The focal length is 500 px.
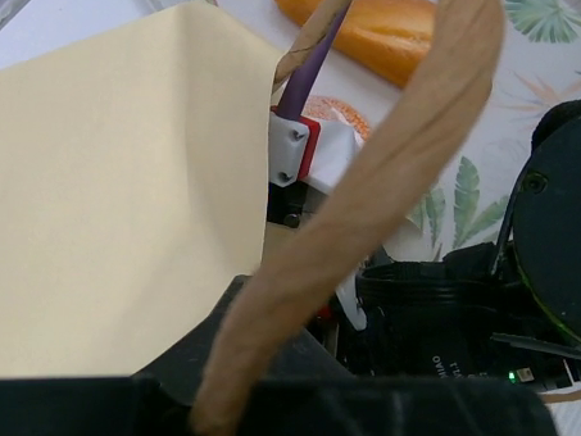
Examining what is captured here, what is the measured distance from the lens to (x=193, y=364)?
0.082m

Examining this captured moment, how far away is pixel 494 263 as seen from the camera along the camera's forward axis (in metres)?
0.169

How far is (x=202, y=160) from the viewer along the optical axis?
0.597ft

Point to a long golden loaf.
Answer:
[358,13]

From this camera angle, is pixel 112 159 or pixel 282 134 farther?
pixel 112 159

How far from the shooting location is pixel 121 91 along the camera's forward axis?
21.0cm

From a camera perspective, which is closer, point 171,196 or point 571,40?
point 171,196

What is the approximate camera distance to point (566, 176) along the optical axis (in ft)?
0.369

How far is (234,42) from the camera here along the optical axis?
0.188m

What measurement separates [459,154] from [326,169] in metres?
0.244

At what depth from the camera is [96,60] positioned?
22.0 centimetres

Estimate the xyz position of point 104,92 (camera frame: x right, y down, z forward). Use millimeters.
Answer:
(-80, -53, 213)

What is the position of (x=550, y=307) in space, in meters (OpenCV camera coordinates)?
(0.057, 0.019, 0.109)

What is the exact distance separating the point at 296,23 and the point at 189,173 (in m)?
0.290

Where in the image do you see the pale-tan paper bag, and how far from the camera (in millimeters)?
(57, 199), 212 millimeters

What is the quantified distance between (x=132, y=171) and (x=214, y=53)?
0.056 m

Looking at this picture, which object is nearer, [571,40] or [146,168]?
[146,168]

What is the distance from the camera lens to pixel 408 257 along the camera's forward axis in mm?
351

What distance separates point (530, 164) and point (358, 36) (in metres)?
0.287
